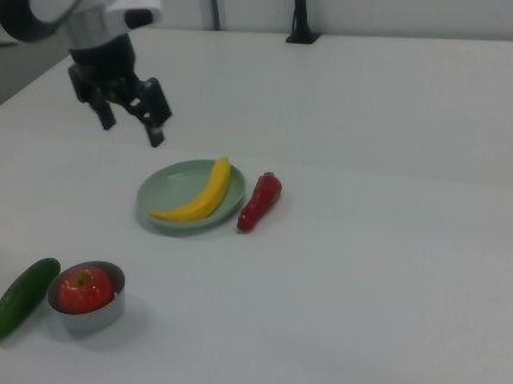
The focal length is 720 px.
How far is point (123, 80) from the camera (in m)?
0.891
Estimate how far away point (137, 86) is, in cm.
89.0
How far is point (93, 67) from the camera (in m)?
0.866
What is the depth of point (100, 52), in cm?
85.2
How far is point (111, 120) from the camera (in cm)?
100.6
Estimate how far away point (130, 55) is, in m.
0.884
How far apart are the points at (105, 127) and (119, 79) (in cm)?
12.5
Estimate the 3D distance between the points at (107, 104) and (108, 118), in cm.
2.1
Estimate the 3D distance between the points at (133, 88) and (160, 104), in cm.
3.8
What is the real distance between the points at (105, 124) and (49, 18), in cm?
27.6
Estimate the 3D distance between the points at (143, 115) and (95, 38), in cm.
12.7
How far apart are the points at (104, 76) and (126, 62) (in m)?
0.033
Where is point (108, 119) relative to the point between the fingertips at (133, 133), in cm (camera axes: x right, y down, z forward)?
-3.6, -2.1, 1.5
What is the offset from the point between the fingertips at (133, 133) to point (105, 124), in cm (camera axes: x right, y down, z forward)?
-4.1, -1.4, 1.2
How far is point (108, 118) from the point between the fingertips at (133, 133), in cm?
4.5
